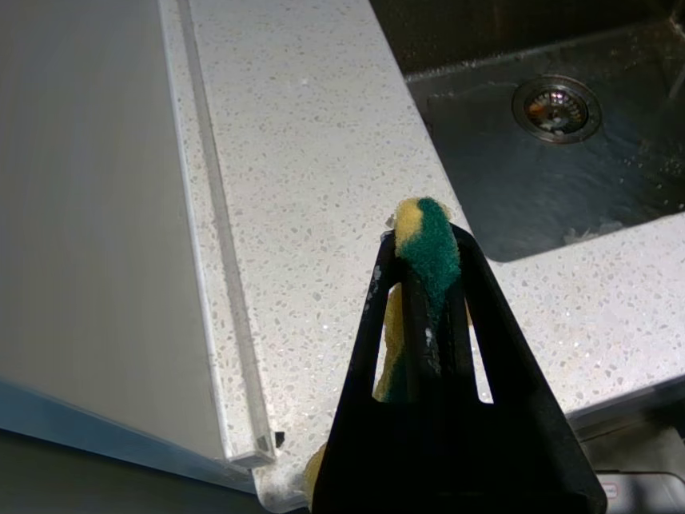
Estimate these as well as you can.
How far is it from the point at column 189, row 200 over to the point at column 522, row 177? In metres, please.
0.449
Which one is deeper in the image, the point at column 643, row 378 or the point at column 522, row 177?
point at column 522, row 177
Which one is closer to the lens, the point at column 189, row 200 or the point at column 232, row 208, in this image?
point at column 189, row 200
